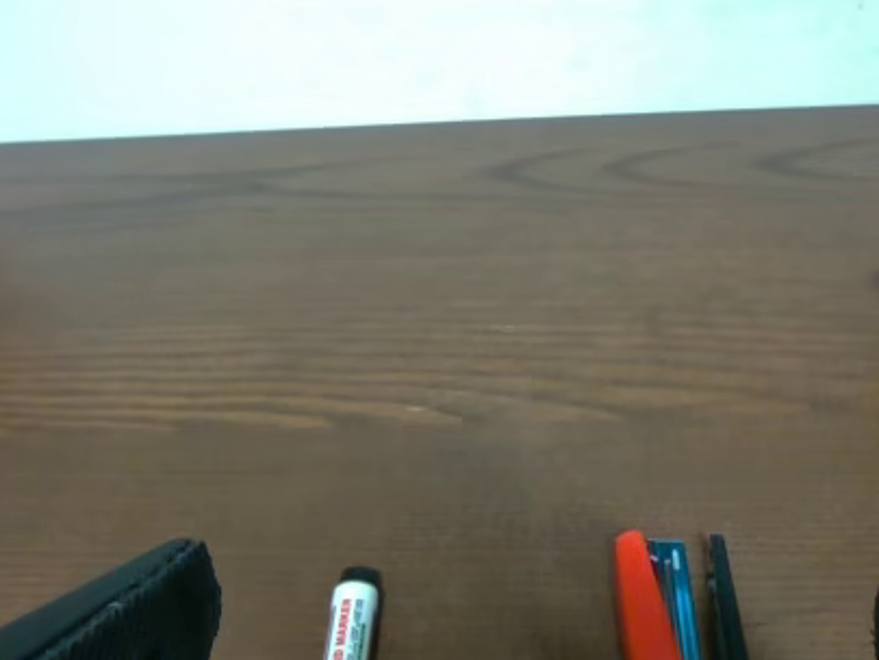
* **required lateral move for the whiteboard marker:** Left
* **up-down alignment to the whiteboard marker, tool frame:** Down by 12.3 centimeters
